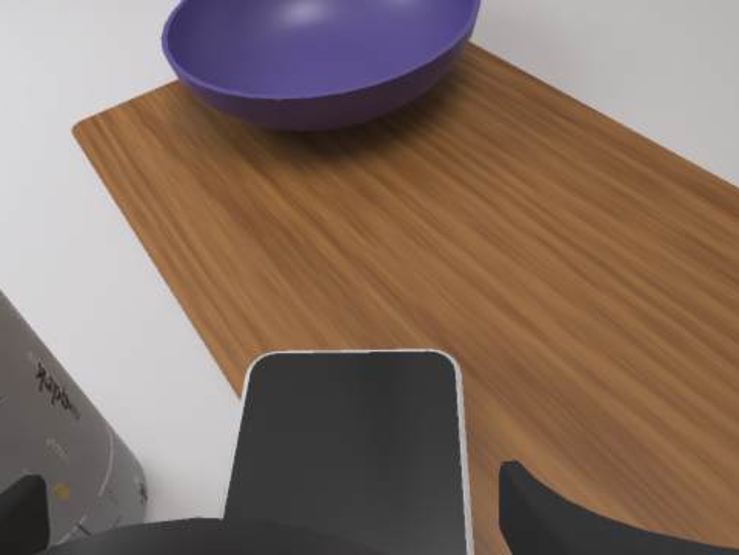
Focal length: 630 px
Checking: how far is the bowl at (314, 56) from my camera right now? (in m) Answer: approximately 0.369 meters
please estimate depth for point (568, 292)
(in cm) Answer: approximately 24.4 centimeters
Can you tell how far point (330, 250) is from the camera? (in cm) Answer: approximately 26.9 centimeters
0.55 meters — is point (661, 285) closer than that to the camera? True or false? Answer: true
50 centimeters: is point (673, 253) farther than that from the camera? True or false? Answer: false
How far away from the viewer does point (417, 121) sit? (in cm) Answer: approximately 32.5 centimeters
